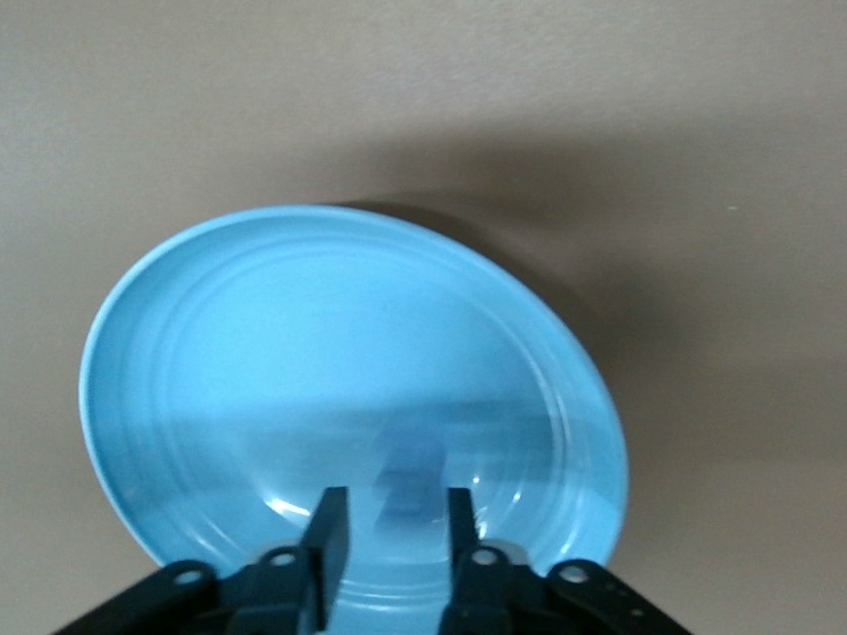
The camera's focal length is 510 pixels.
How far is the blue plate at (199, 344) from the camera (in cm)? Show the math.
True size ≈ 18.8 cm
Edge pixels: (98, 315), (618, 532)
Apparent size = √((618 - 98)² + (532 - 315)²) = 563 px
Depth = focal length × true size / apparent size = 510 × 18.8 / 563 = 17.0 cm
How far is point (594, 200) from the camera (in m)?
0.160
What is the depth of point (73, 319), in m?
0.205
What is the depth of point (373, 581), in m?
0.222
